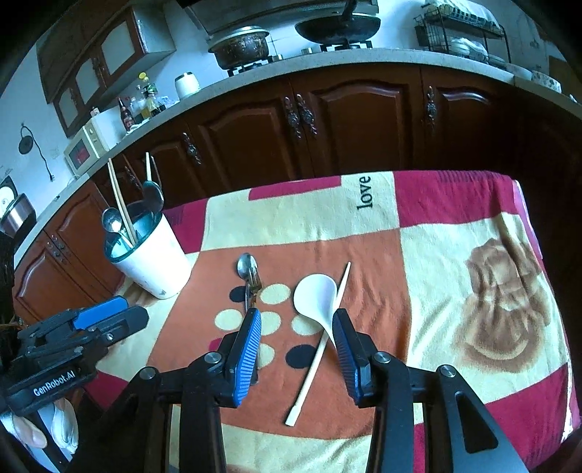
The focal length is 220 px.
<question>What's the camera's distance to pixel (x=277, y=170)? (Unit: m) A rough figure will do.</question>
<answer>0.76 meters</answer>
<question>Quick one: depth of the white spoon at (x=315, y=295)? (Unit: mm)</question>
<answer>264 millimeters</answer>
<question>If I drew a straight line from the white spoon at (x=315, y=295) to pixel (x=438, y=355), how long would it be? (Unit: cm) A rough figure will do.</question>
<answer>16 centimeters</answer>
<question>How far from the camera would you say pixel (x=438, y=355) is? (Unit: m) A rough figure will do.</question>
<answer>0.18 meters</answer>
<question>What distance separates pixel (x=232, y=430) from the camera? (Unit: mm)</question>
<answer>178 millimeters</answer>
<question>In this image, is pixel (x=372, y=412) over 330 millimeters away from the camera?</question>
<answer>nope</answer>
